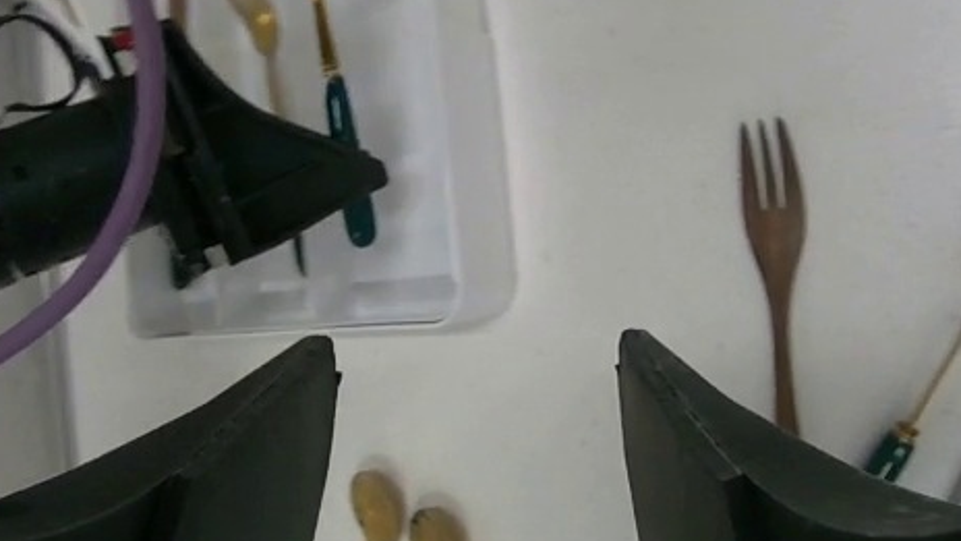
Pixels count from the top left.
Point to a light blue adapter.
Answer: There isn't a light blue adapter in this view.
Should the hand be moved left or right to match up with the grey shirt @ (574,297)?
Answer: I can't see the grey shirt here.
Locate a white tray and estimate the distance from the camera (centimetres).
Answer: (473,54), 38 cm
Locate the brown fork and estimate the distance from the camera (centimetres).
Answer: (773,239), 31 cm
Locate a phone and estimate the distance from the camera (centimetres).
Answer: The camera can't see the phone from here.
